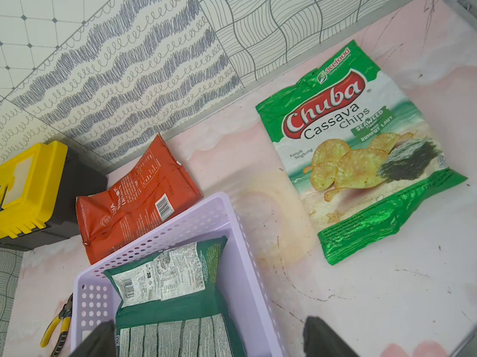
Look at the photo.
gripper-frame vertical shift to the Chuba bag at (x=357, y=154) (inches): down 1.1
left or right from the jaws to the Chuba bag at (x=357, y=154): right
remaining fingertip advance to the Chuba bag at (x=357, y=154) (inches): 11.0
